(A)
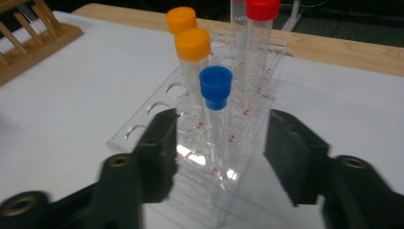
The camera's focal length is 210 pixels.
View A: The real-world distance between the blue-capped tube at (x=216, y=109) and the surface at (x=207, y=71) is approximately 0.021m.
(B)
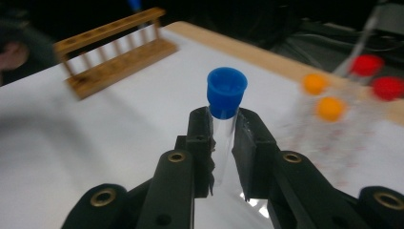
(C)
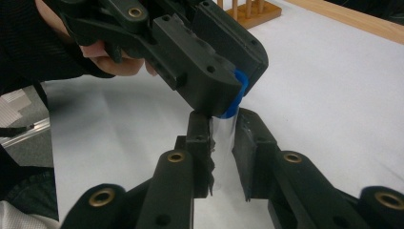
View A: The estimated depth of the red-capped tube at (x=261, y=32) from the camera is 0.140m.
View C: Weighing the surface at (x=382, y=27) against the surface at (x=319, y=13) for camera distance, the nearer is the surface at (x=382, y=27).
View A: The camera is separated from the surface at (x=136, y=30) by 0.395m.
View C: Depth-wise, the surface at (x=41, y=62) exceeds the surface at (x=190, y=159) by 0.141m.
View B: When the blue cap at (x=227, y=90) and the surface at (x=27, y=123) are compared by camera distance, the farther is the surface at (x=27, y=123).
